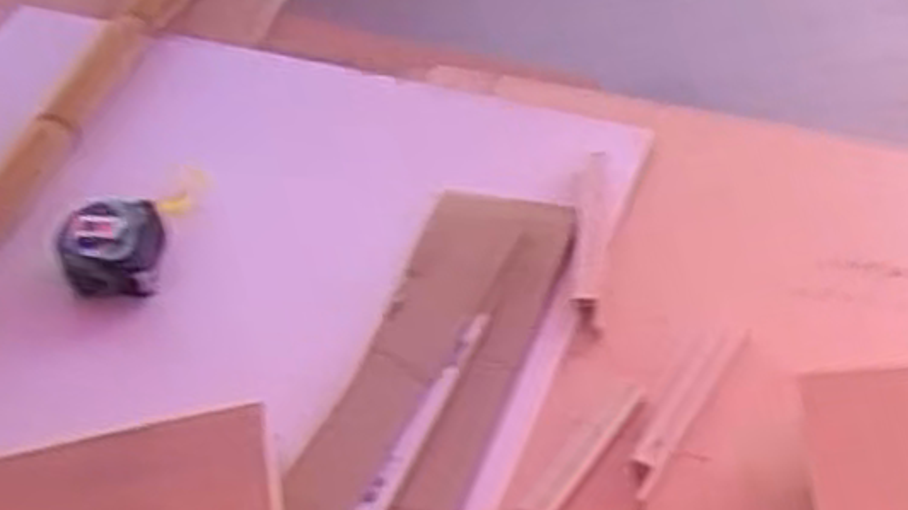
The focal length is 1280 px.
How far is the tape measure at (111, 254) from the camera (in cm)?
81.4
